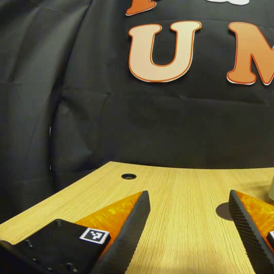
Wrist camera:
Operator: Work out how far the table at column 179, row 242 is from the camera's viewpoint. Give it in centimeters. A rough figure will do.
Robot: 22 centimeters.
Operator: Work out how far the spot at column 209, row 164 is from the camera's viewpoint. Give it in centimeters. A rough figure will do.
Robot: 61 centimeters.
Operator: delta depth the spot at column 74, row 30 vs the spot at column 212, row 184, in centimeters? A rough figure will do.
Robot: 9 centimeters.
Operator: Distance from camera to the spot at column 242, row 112: does it exceed 100 centimeters?
Robot: No.
Operator: How far off is the spot at column 191, row 0 from the table at column 179, row 242, in centimeters? A rough figure will do.
Robot: 96 centimeters.
Operator: What is the distance between the camera and the spot at column 191, row 0, in centimeters? A rough figure will do.
Robot: 48 centimeters.
